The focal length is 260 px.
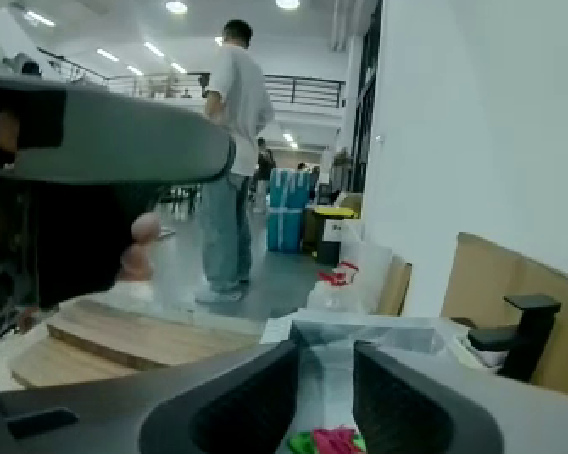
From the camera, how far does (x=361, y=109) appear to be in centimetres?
473.4

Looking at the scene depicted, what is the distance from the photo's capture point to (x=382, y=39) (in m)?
2.169

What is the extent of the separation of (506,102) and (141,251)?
850mm

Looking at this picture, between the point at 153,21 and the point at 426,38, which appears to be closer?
the point at 426,38

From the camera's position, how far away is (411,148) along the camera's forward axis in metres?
1.260

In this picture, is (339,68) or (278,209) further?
(339,68)

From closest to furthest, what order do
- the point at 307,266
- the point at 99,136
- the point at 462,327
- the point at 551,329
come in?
1. the point at 99,136
2. the point at 551,329
3. the point at 462,327
4. the point at 307,266

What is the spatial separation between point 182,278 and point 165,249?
2.415 ft

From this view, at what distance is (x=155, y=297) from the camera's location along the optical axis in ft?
5.643

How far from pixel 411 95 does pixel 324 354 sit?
1472 mm

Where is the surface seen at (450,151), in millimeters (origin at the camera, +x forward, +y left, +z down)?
(828, -633, -291)

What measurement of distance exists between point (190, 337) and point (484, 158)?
5.294ft

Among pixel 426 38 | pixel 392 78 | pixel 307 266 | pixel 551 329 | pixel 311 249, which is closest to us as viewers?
pixel 551 329

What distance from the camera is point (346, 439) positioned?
0.329 m

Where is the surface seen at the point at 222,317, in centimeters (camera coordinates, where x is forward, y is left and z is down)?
(148.4, 36.7, 53.5)

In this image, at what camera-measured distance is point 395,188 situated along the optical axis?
4.820 feet

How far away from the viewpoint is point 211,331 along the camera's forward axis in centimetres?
147.3

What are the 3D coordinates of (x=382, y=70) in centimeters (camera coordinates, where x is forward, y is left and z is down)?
(209.1, -91.3, -152.4)

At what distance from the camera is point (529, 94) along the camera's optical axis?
0.406m

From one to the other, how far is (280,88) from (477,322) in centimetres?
686.7

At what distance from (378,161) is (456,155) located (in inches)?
49.16

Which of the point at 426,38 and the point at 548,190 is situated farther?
the point at 426,38

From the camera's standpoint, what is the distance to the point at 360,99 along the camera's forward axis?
4.971 m
